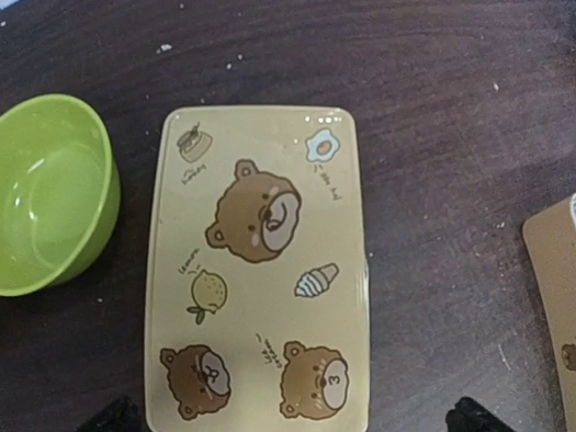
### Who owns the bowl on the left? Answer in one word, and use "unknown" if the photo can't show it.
Unknown

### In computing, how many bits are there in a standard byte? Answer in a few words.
Eight bits

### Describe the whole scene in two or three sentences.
A cream rectangular item decorated with cartoon bears and small food drawings lies on a dark surface. A green bowl sits to its left, and part of a tan object shows at the right edge. Dark, blurry shapes poke in along the bottom of the view.

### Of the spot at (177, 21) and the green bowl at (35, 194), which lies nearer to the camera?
green bowl at (35, 194)

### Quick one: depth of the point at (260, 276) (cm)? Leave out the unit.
18.8

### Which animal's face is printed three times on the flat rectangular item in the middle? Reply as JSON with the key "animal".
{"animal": "bear"}

